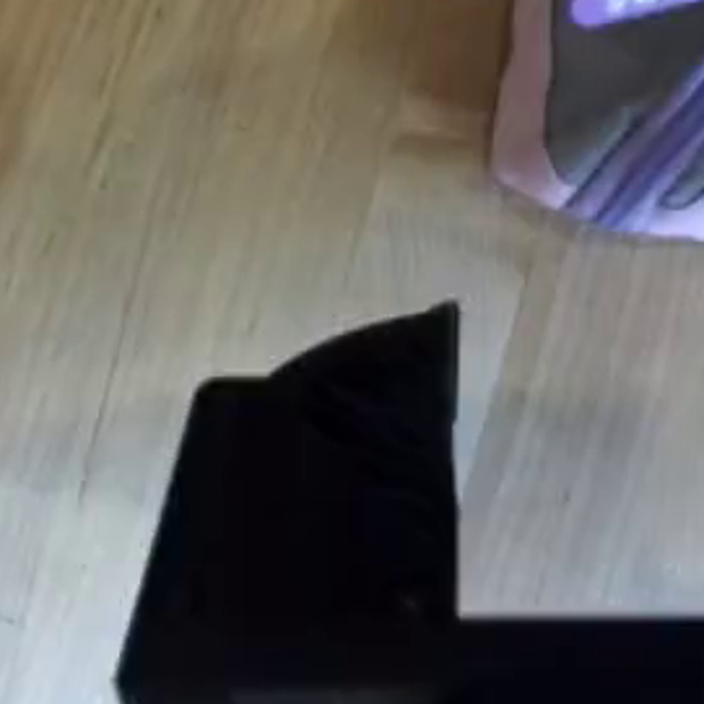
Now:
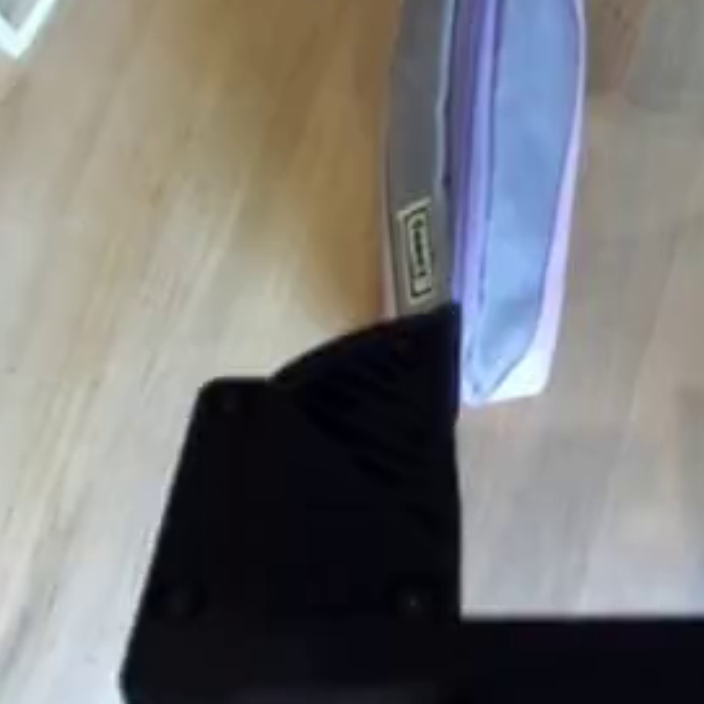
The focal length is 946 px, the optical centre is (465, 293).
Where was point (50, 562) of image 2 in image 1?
out of view
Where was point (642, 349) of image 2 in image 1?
out of view
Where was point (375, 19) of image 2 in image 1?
out of view
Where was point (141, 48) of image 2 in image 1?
out of view
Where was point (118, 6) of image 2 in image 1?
out of view
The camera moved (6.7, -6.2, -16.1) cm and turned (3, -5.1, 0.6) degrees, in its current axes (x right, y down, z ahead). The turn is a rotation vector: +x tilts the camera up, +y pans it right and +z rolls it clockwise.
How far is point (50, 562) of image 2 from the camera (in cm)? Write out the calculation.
In image 1: out of view, so can't triangulate
Depth by eye ≈ 40.7 cm
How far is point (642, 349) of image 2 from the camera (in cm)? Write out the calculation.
In image 1: out of view, so can't triangulate
Depth by eye ≈ 42.5 cm
